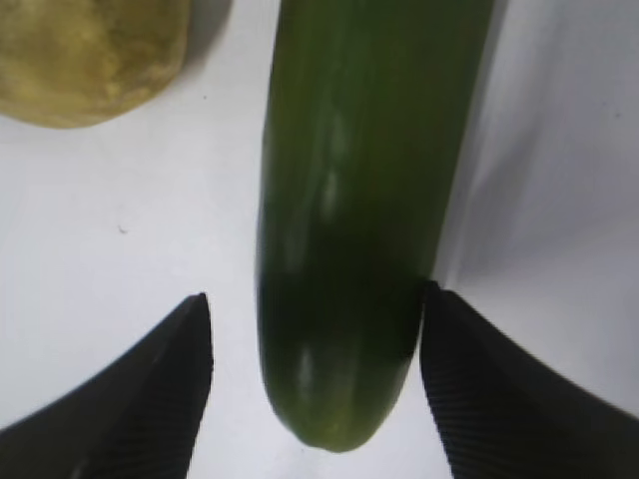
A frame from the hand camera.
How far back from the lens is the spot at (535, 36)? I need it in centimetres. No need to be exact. 12 cm
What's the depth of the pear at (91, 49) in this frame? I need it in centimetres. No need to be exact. 11 cm
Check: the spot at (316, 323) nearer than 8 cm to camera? No
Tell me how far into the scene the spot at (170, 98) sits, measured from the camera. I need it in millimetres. 159 mm
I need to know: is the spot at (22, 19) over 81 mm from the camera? Yes
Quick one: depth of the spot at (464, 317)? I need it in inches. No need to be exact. 4 in
